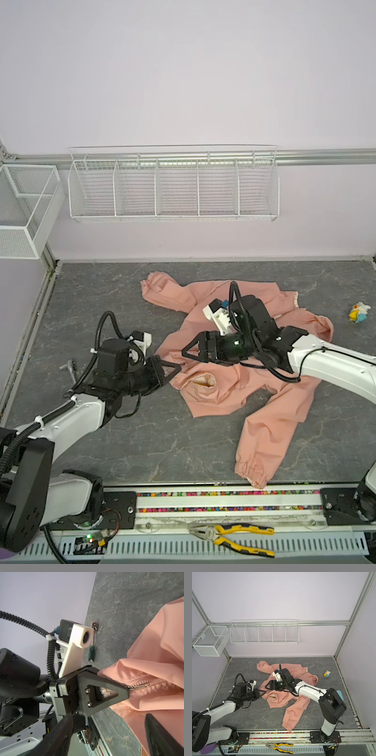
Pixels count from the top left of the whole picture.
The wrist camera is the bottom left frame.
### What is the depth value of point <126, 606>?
About 283mm

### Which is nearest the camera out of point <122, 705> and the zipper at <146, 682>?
The zipper at <146, 682>

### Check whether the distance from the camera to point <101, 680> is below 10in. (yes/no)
Yes

